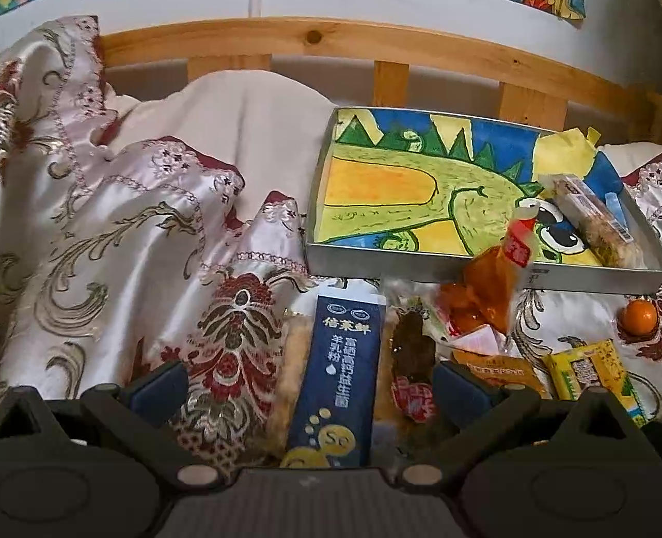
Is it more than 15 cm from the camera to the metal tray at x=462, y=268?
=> yes
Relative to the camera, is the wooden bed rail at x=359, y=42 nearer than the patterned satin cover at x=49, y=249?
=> no
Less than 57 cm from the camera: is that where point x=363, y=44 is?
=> yes
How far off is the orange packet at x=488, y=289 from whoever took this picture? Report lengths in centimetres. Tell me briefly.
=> It's about 24.4 cm away.
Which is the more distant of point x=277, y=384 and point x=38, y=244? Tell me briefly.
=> The farther one is point x=38, y=244.
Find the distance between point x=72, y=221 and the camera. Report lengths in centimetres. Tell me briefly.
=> I'd say 24.7 cm.
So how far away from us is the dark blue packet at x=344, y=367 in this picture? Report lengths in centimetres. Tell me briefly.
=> The dark blue packet at x=344, y=367 sits about 19.8 cm away.
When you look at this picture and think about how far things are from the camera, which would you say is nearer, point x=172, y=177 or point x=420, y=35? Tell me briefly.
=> Closer: point x=172, y=177
